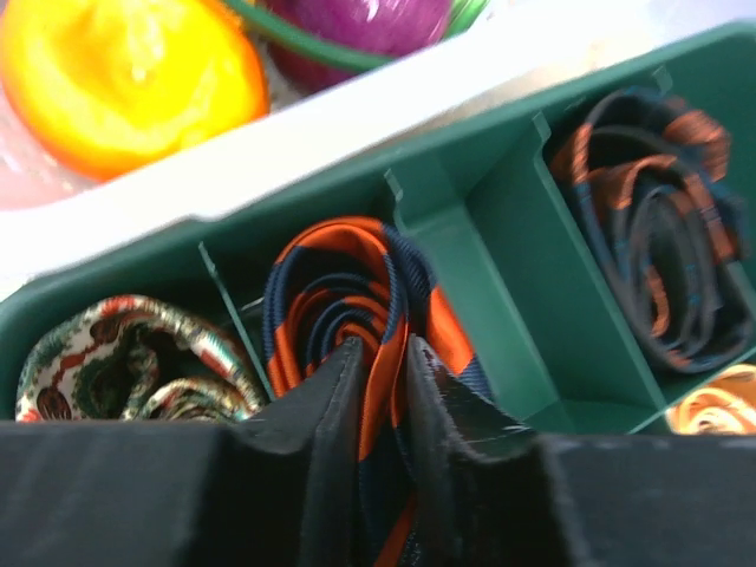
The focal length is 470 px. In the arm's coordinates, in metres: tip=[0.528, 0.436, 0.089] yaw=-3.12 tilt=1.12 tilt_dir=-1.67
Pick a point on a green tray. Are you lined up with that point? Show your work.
Green tray: at (468, 188)
Where the gripper would land, going straight down: (382, 346)
Gap right in the picture ≈ 0.047 m
Gap up in the picture ≈ 0.076 m
Picture right, in the arm's axes = (cos(yaw), sin(yaw)) = (cos(-3.12), sin(-3.12)) = (-1.000, -0.022)
Picture up, in the arm's axes = (-sin(yaw), cos(yaw)) = (0.022, -1.000)
Move = gap right × picture right + gap up × picture up = 0.047 × (-1.000, -0.022) + 0.076 × (0.022, -1.000) = (-0.045, -0.077) m
Goal = tip + move = (0.528, 0.436) + (-0.045, -0.077) = (0.483, 0.359) m
Distance to move = √((-0.045)² + (-0.077)²) = 0.089 m
Lined up (within 0.02 m)? 0.089 ≥ 0.02, so no
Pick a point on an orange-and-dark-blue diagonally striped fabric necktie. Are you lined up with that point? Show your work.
Orange-and-dark-blue diagonally striped fabric necktie: at (350, 278)
Where the gripper would land, going straight down: (382, 346)
Gap right in the picture ≈ -0.012 m
Gap up in the picture ≈ 0.022 m
Picture right, in the arm's axes = (cos(yaw), sin(yaw)) = (cos(-3.12), sin(-3.12)) = (-1.000, -0.022)
Picture up, in the arm's axes = (-sin(yaw), cos(yaw)) = (0.022, -1.000)
Move = gap right × picture right + gap up × picture up = -0.012 × (-1.000, -0.022) + 0.022 × (0.022, -1.000) = (0.012, -0.022) m
Goal = tip + move = (0.528, 0.436) + (0.012, -0.022) = (0.540, 0.414) m
Distance to move = √(0.012² + (-0.022)²) = 0.025 m
Lined up (within 0.02 m)? 0.025 ≥ 0.02, so no
